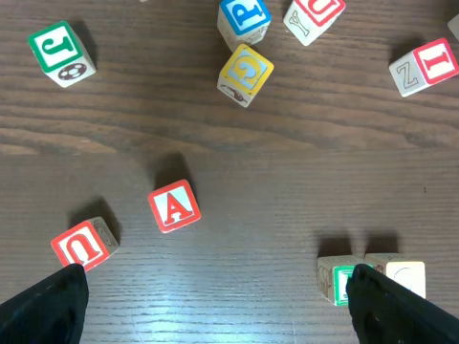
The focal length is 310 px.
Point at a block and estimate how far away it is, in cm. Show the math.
Pixel: (58, 51)
Opposite edges: (41, 66), (81, 44)
Apparent size = √((81 - 41)² + (66 - 44)²) = 46 px
Physical size ≈ 3.2 cm
Distance = focal length × physical size / apparent size = 310 × 3.2 / 46 = 21.6 cm
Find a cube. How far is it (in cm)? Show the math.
Pixel: (426, 66)
Opposite edges: (415, 48), (431, 85)
Apparent size = √((431 - 415)² + (85 - 48)²) = 40 px
Physical size ≈ 3.0 cm
Distance = focal length × physical size / apparent size = 310 × 3.0 / 40 = 23.2 cm
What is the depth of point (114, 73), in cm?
24.7
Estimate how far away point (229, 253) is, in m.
0.25
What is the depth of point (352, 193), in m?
0.26
